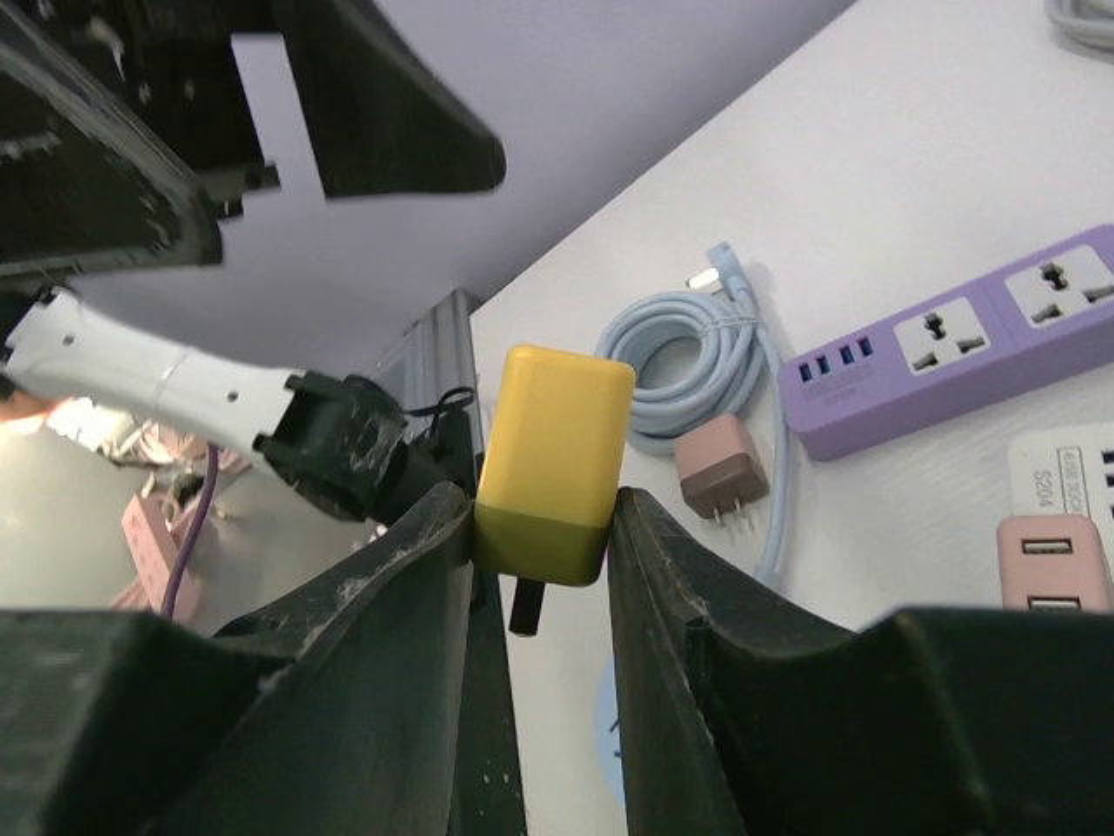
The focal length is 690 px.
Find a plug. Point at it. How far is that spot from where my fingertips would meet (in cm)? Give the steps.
Where the fingertips would meet: pixel (541, 498), depth ≈ 14.9 cm
Plug: pixel (721, 474), depth ≈ 35.5 cm
Forward = object depth − fingertip depth = 35.5 − 14.9 = 20.6 cm
Right of the fingertips ≈ 9.0 cm
Down from the fingertips ≈ 1.4 cm
Distance = √(forward² + right² + down²) = √(20.6² + 9.0² + 1.4²) = 22.5 cm
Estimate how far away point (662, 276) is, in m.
0.524
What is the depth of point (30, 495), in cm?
227.2
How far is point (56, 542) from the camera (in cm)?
222.9
